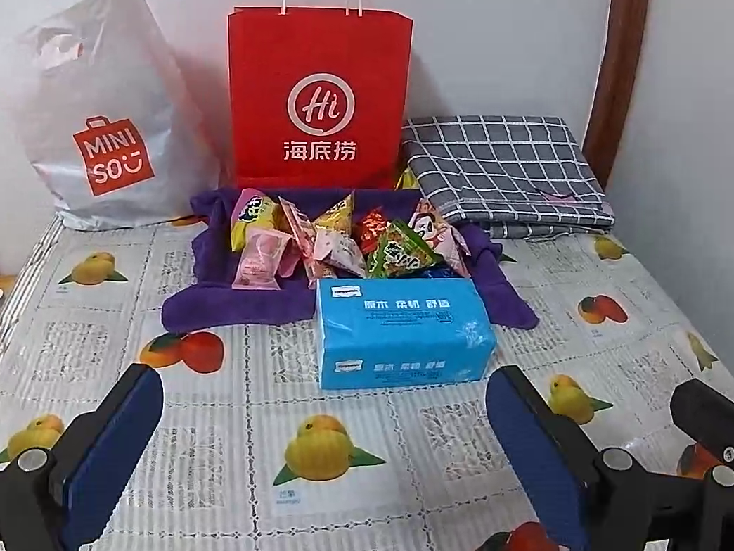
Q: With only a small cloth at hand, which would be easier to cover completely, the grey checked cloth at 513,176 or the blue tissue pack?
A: the blue tissue pack
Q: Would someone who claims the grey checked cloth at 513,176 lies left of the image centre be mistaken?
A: yes
